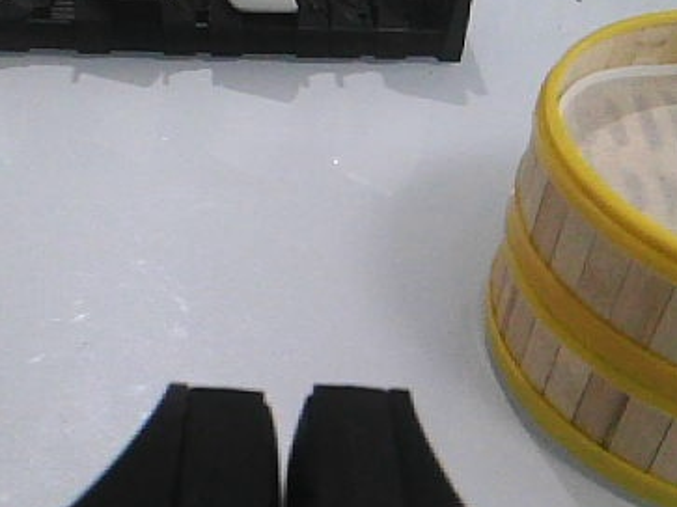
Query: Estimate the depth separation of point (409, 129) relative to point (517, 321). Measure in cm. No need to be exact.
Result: 18
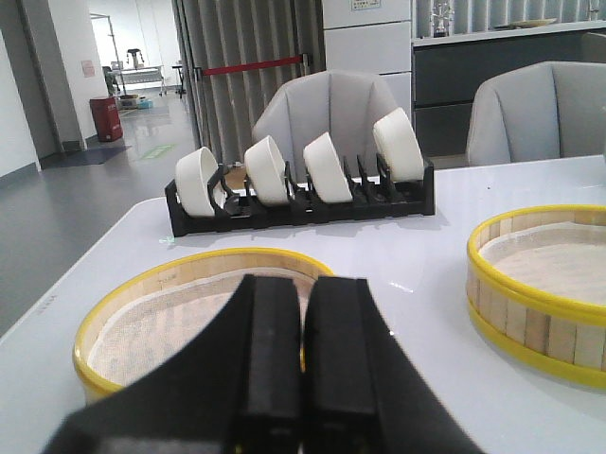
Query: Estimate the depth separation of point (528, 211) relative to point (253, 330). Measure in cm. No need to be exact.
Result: 43
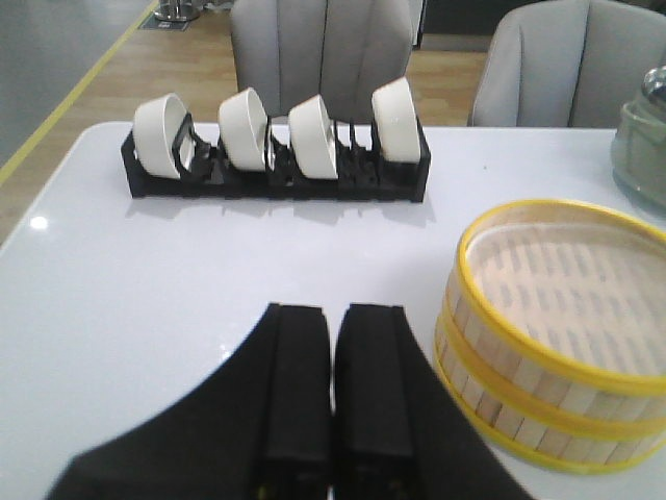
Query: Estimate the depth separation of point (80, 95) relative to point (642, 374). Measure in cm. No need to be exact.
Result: 244
